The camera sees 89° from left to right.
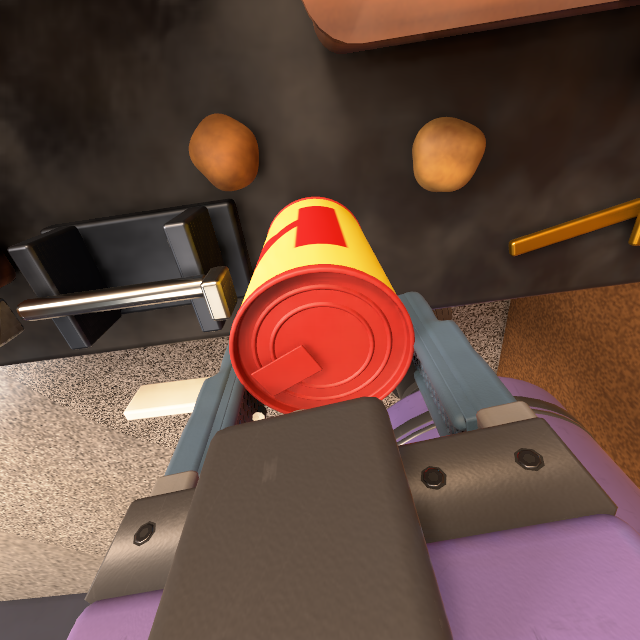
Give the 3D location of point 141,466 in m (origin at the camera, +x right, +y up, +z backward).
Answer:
(-1.030, -0.846, -1.864)

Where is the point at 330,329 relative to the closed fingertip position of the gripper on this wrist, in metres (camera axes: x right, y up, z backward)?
(0.000, 0.005, 0.041)

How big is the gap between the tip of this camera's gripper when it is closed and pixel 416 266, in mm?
162

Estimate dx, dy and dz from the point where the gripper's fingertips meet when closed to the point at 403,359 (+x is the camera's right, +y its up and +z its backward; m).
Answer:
(0.028, -0.006, 0.034)

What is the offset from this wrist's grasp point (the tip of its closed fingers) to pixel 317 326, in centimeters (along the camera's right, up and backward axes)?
(-0.5, 0.6, 4.2)

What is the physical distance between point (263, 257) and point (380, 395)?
0.08m

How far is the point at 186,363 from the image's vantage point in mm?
1500

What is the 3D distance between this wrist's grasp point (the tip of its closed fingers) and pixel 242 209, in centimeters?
15.4

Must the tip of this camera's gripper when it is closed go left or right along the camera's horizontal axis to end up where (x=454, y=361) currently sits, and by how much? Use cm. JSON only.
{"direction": "right", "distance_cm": 3.8}

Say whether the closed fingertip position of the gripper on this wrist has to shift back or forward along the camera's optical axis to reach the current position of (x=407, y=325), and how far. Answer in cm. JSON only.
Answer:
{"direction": "back", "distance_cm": 4.5}

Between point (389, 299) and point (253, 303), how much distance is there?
47 mm

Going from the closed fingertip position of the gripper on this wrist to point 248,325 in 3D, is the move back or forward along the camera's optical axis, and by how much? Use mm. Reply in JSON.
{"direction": "back", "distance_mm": 43}

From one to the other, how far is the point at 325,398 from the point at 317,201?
0.402 feet

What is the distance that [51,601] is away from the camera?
2634 millimetres

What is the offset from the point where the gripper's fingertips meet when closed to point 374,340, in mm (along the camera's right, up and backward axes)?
(16, 1, 38)

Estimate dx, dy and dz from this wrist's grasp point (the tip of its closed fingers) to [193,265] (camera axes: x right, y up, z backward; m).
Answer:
(-0.086, 0.044, -0.051)

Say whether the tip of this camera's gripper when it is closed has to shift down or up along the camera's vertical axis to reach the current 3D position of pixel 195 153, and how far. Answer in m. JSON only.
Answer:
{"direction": "up", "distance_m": 0.117}

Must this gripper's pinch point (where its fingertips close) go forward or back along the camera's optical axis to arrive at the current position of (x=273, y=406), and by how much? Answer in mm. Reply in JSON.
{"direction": "back", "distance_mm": 28}

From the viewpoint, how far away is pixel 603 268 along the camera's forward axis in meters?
0.29

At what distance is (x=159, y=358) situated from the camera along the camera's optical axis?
1481 millimetres
